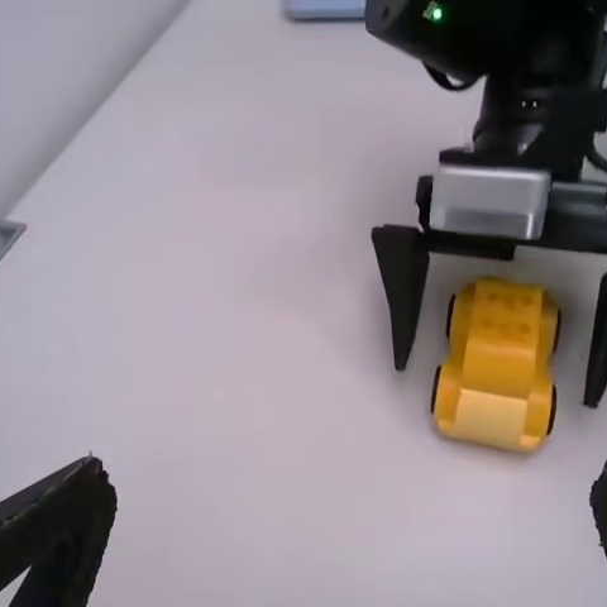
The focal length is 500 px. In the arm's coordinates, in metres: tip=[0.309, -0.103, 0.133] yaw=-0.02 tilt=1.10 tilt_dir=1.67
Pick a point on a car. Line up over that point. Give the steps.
Car: pixel (496, 367)
Going straight down, the gripper lands at: (429, 589)
Gap right in the picture ≈ 0.045 m
Gap up in the picture ≈ 0.090 m
Picture right, in the arm's axes = (cos(yaw), sin(yaw)) = (cos(-0.02), sin(-0.02)) = (1.000, -0.020)
Picture up, in the arm's axes = (-sin(yaw), cos(yaw)) = (0.020, 1.000)
Move = gap right × picture right + gap up × picture up = 0.045 × (1.000, -0.020) + 0.090 × (0.020, 1.000) = (0.047, 0.089) m
Goal = tip + move = (0.309, -0.103) + (0.047, 0.089) = (0.356, -0.014) m
Distance to move = √(0.047² + 0.089²) = 0.101 m
Lined up to begin with (within 0.02 m)? 0.101 ≥ 0.02, so no
